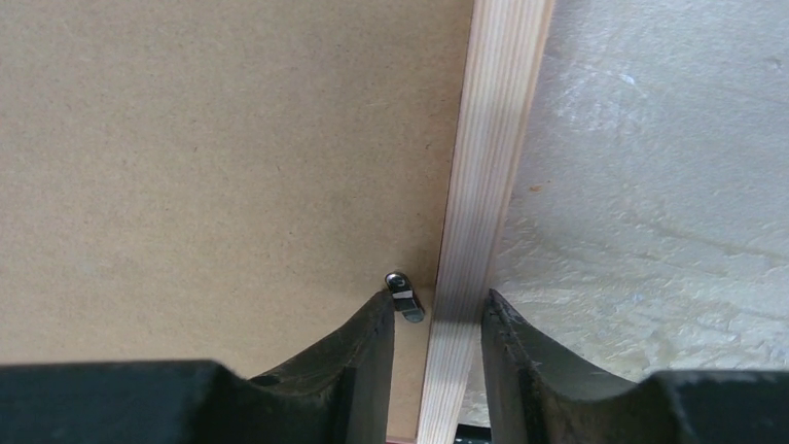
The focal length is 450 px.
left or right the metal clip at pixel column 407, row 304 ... left
